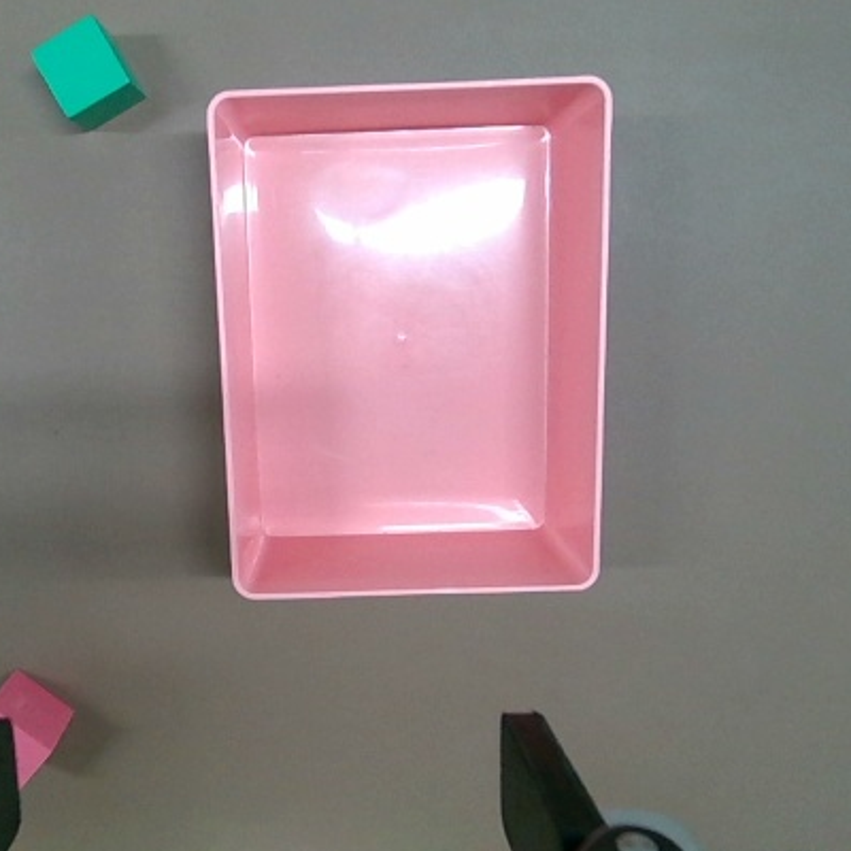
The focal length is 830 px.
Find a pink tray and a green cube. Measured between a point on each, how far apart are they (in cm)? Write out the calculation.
Pink tray: pixel (409, 232), depth ≈ 58.7 cm
Green cube: pixel (92, 84), depth ≈ 52.8 cm
Gap in the image plane ≈ 22.6 cm
Depth gap = 58.7 - 52.8 = 5.9 cm
Total distance = √(gap in the image plane² + depth gap²) = √(22.6² + 5.9²) = 23.4 cm
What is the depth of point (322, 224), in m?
0.588
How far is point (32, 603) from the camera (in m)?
0.654
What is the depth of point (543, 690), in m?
0.656
